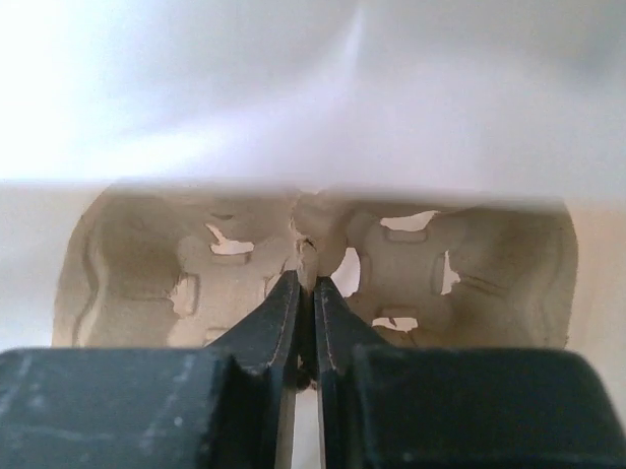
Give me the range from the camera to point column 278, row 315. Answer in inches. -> 3.9 in
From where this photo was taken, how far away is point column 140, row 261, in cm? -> 17.0 cm
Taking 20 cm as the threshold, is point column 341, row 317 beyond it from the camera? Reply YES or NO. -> NO
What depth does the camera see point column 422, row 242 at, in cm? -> 16.8 cm
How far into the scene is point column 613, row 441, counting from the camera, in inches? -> 1.2 in
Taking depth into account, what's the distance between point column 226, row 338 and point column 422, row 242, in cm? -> 10.7 cm
